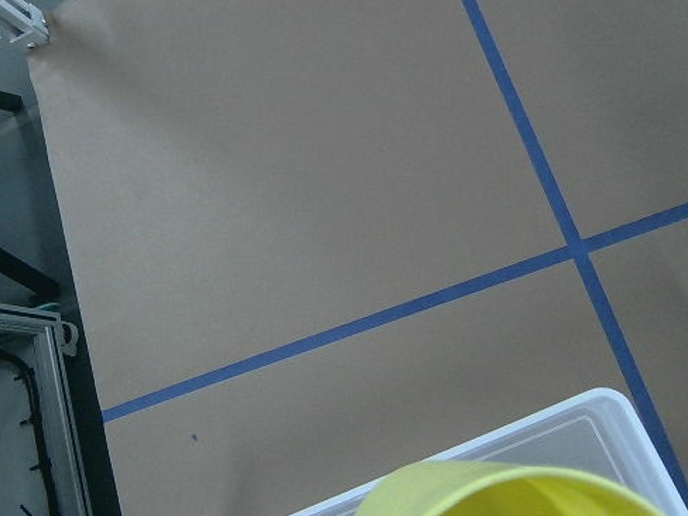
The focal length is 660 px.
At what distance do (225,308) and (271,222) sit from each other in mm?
79

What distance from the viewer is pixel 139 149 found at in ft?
1.898

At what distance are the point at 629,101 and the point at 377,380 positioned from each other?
26.7cm

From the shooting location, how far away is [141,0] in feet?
1.999

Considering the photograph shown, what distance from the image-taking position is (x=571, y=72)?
489mm

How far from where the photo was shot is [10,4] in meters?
0.569

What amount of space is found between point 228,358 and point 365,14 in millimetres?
302

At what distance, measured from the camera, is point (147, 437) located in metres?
0.524

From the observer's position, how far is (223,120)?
1.841ft

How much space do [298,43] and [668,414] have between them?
1.294 feet

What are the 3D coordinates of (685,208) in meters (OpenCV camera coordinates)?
(0.228, -0.033, 0.450)

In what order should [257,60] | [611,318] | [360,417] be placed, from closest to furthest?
[611,318] < [360,417] < [257,60]

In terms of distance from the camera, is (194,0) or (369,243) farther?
(194,0)

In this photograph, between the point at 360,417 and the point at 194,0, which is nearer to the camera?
the point at 360,417

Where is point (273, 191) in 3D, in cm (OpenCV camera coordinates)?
(-5.8, -5.4, 53.6)

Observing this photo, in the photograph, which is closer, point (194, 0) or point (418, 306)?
point (418, 306)

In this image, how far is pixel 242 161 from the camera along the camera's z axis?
1.800ft

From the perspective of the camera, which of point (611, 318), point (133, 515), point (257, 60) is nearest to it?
point (611, 318)

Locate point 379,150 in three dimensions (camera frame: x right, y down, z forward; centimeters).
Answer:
(2.8, -8.4, 51.8)

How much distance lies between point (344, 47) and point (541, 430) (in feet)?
1.090

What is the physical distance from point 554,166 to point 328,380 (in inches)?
8.94

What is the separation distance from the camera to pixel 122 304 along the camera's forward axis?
0.553 m

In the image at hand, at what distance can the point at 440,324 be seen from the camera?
0.480 m
